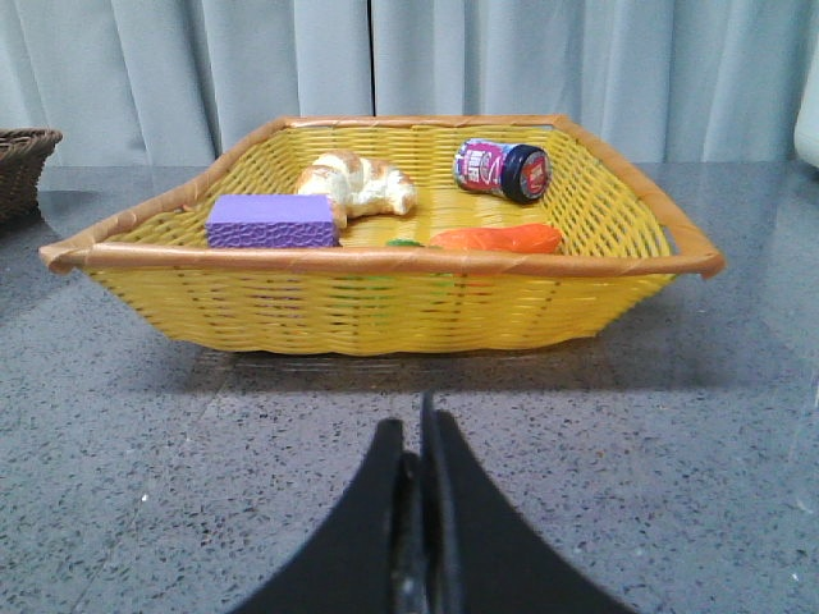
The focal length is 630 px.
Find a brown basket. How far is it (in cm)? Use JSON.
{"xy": [27, 147], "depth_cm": 54.3}
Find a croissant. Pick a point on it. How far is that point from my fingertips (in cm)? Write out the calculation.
Where the fingertips would meet: pixel (421, 464), depth ≈ 11.7 cm
Croissant: pixel (362, 186), depth ≈ 51.5 cm
Ahead = object depth - fingertip depth = 51.5 - 11.7 = 39.8 cm
Right of the fingertips ≈ -3.8 cm
Down from the fingertips ≈ -11.9 cm
Total distance = √(ahead² + right² + down²) = √(39.8² + (-3.8)² + (-11.9)²) = 41.7 cm
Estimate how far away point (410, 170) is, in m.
0.604
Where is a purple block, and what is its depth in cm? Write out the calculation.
Pixel: (243, 220)
Opposite edges: (206, 221), (332, 221)
Size in pixels = 332 - 206 = 126 px
Real size ≈ 6.0 cm
Distance = focal length · real size / size in pixels = 630 · 6.0 / 126 = 30.0 cm
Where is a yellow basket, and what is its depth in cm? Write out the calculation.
Pixel: (362, 297)
Opposite edges: (68, 237), (703, 233)
Size in pixels = √((703 - 68)² + (237 - 233)²) = 635 px
Real size ≈ 29.0 cm
Distance = focal length · real size / size in pixels = 630 · 29.0 / 635 = 28.8 cm
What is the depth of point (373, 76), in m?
0.731
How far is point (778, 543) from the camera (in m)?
0.214
